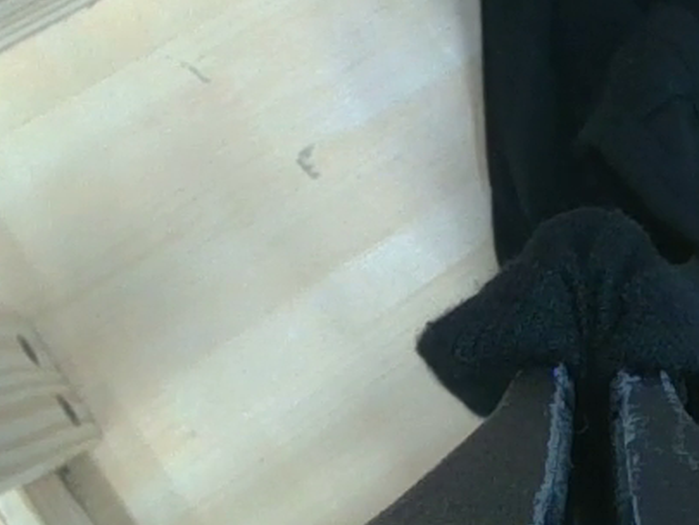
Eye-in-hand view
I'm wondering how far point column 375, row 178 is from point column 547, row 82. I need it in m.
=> 0.070 metres
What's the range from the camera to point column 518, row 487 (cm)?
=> 9.2 centimetres
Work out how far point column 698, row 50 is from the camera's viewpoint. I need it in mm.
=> 335 millimetres
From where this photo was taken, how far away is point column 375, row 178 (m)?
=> 0.400 metres
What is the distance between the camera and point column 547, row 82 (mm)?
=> 371 millimetres
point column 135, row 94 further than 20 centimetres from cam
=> yes
